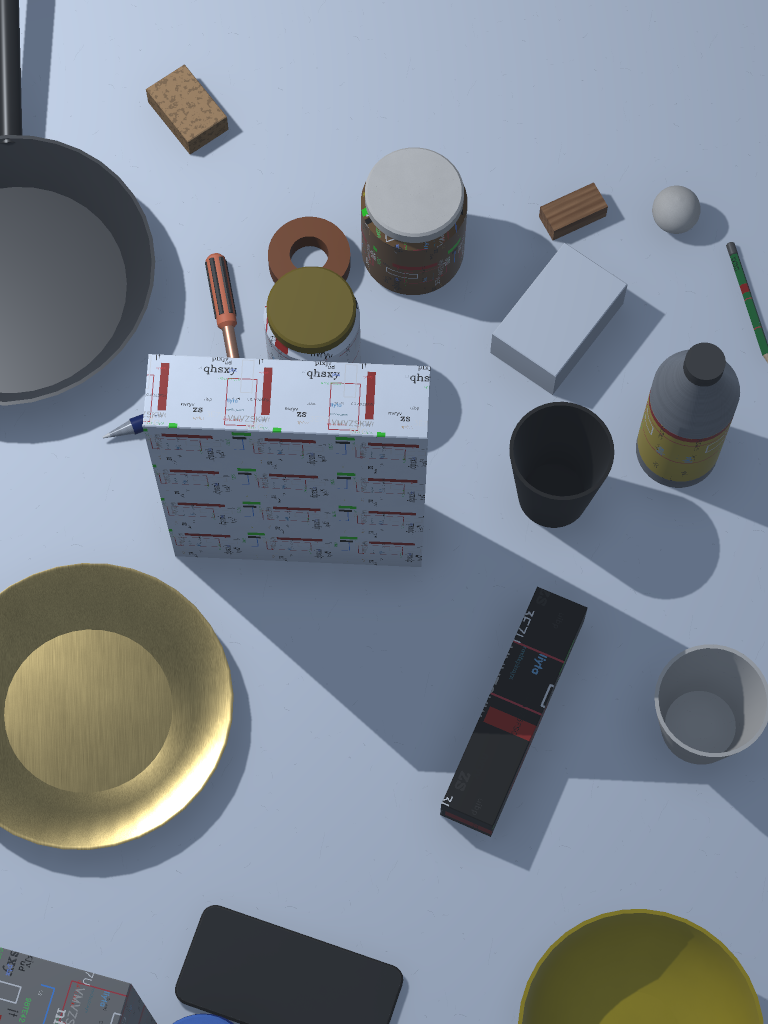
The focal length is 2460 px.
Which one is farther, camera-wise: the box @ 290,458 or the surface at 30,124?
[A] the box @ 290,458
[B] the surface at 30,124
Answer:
[B]
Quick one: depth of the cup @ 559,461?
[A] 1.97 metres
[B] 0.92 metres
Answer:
[A]
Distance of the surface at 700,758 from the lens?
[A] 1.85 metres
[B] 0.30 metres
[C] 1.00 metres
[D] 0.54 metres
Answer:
[A]
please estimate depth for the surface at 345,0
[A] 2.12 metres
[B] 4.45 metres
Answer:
[A]
